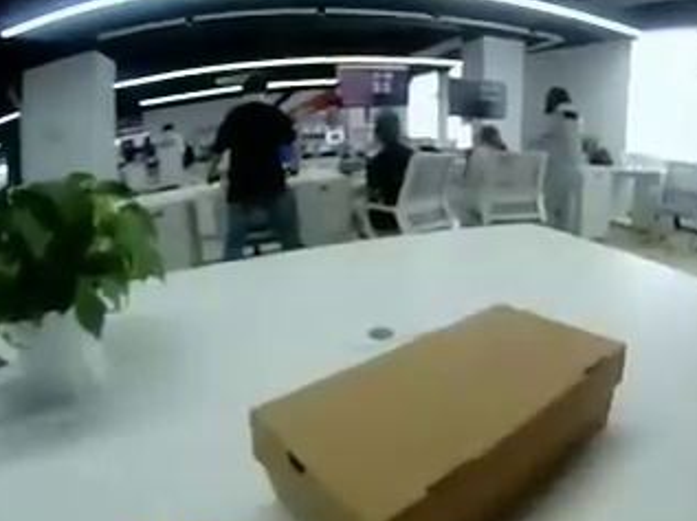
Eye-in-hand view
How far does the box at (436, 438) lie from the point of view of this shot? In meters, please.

around 0.277 m

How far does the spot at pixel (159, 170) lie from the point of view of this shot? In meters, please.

around 5.204 m

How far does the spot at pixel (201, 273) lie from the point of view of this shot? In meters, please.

around 1.079 m

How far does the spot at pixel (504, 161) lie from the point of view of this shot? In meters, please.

around 3.096 m

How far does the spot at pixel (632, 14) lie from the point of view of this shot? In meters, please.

around 4.402 m

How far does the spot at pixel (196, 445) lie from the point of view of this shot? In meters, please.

around 0.445 m

